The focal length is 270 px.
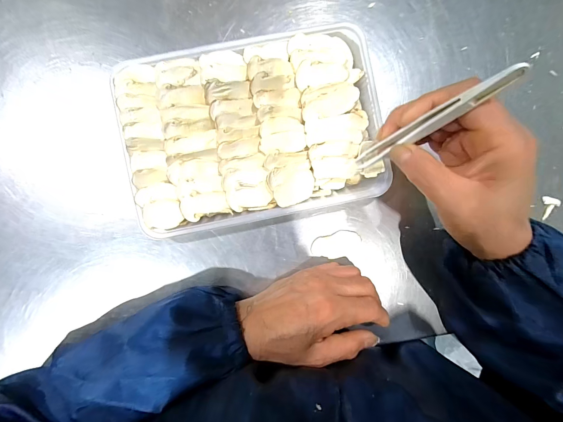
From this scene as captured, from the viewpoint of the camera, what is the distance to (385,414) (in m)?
0.171

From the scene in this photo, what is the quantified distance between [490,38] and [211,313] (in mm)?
379

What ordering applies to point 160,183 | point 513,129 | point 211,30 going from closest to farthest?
point 513,129 < point 160,183 < point 211,30

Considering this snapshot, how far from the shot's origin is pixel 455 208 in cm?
16.7

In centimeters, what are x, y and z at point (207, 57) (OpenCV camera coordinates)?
(-6.5, -13.5, 23.8)

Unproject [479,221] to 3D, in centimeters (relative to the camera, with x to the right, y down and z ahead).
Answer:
(12.2, 0.7, 16.7)

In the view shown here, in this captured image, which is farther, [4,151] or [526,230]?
[4,151]

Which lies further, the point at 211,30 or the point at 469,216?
the point at 211,30

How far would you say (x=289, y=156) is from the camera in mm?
243

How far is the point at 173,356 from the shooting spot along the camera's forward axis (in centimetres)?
19.9

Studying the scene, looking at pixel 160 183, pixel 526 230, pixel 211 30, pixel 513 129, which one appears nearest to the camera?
pixel 513 129

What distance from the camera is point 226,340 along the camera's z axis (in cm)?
21.5

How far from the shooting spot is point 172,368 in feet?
0.642

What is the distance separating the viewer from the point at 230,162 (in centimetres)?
24.0

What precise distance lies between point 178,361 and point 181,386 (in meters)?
0.017

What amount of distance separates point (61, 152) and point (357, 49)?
0.311 meters

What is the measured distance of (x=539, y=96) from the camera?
0.280 metres

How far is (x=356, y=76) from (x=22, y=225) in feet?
1.143

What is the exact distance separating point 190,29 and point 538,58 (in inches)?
13.89

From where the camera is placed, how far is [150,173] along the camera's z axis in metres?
0.239

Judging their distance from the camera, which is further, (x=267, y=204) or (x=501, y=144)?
(x=267, y=204)

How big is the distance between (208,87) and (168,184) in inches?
3.57

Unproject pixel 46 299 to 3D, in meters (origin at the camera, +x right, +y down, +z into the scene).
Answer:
(-0.231, 0.087, 0.266)
